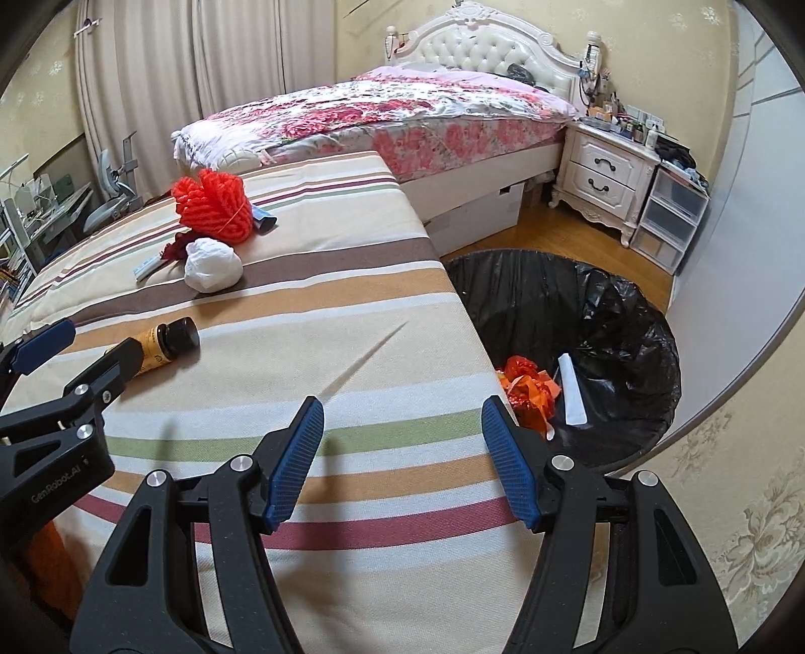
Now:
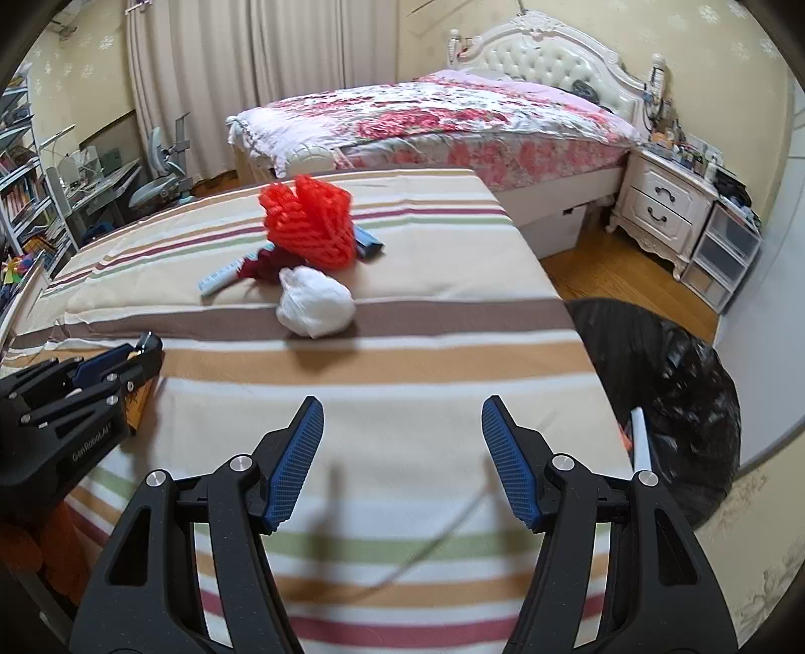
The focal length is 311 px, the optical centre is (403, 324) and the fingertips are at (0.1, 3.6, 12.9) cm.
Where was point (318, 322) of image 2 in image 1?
[209, 275]
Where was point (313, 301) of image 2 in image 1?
[204, 258]
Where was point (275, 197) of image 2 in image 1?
[183, 188]
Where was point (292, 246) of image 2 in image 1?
[198, 226]
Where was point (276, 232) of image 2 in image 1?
[184, 215]
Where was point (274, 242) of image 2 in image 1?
[187, 226]
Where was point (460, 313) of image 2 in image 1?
[328, 259]
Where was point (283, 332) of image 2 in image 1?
[192, 294]
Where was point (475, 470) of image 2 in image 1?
[321, 375]
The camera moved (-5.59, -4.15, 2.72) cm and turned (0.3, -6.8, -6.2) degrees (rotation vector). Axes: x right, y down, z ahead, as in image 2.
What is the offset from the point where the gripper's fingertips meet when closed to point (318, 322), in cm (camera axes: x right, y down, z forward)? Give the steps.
Same point in image 1: (209, 275)
Lens distortion: too large to triangulate
Depth: about 15.5 cm
Right of the camera: about -4.4 cm
Down from the camera: about -0.1 cm
Offset = (right, down, depth) - fingertips = (-4.4, -0.1, 15.5) - (0.1, 3.6, 12.9) = (-4.5, -3.7, 2.6) cm
Between the fingers? no
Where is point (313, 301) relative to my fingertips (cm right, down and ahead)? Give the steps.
Same point in image 1: (204, 258)
Lens distortion: too large to triangulate
Depth: about 15.3 cm
Right of the camera: about -4.6 cm
Down from the camera: about -1.2 cm
Offset = (right, down, depth) - fingertips = (-4.6, -1.2, 15.3) - (0.1, 3.6, 12.9) = (-4.7, -4.8, 2.4) cm
Between the fingers? no
